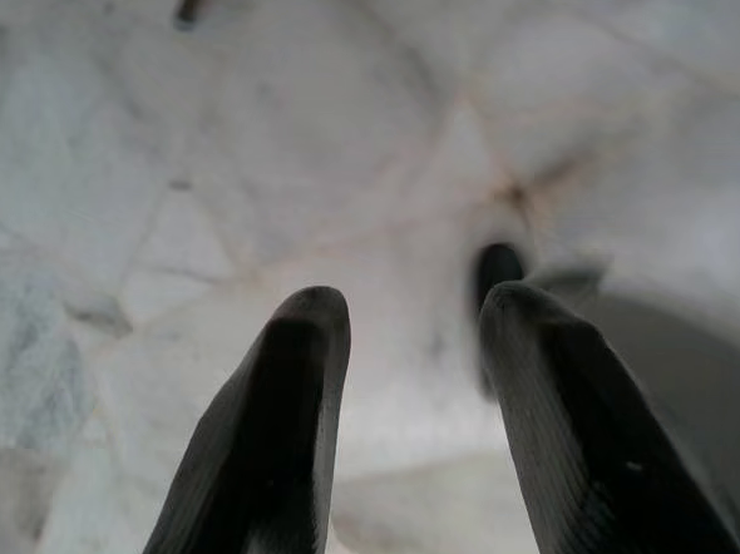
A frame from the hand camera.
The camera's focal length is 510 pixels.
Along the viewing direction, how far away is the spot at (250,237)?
~0.705 m.
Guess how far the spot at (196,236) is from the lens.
~0.733 m.
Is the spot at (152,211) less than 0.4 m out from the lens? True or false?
False.
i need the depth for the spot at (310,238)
~0.681 m.
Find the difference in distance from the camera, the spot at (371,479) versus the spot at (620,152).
~0.099 m.
